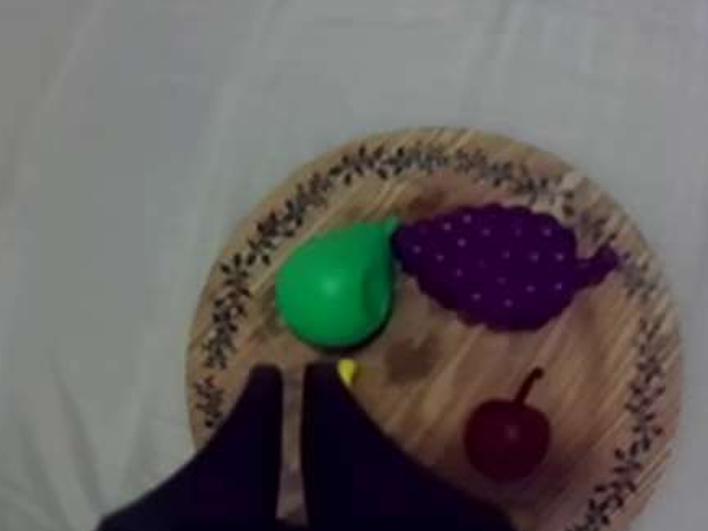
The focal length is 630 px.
The span of the pear from edge to edge is 0.07 metres.
The vector from the grapes at (493, 266) to the pear at (336, 284) has a length of 0.09 metres.
The camera is separated from the pear by 0.36 metres.
